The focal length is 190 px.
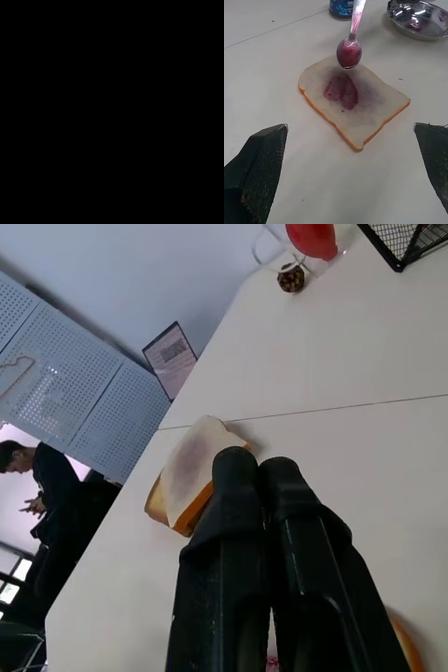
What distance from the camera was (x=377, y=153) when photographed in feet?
0.667

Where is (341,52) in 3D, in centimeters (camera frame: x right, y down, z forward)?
(0.7, -7.1, 22.2)

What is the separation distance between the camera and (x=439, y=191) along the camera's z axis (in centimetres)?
7.9

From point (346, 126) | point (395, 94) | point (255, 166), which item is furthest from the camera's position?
point (395, 94)

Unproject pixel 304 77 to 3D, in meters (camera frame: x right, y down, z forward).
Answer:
(-0.042, -0.047, 0.250)

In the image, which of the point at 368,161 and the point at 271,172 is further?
the point at 368,161

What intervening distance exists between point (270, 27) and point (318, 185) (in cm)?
29.1

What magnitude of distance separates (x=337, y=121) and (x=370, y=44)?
181 mm

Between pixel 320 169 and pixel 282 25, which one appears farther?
pixel 282 25

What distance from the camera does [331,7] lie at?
0.354m

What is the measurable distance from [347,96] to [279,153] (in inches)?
6.23

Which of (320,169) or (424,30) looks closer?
(320,169)

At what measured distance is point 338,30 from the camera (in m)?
0.345

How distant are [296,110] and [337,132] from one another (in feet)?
0.191

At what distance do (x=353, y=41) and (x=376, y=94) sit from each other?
0.073 m

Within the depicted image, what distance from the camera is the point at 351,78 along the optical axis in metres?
0.256

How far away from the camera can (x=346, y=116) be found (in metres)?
0.220

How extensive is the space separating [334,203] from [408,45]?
29.9 cm

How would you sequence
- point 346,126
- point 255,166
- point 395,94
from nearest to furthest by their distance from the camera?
point 255,166, point 346,126, point 395,94

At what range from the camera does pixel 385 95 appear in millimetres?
243

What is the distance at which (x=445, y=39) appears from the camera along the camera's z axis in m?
0.363

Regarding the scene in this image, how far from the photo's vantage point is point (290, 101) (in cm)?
23.6

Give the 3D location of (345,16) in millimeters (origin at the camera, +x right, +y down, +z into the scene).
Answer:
(20, -186, 356)
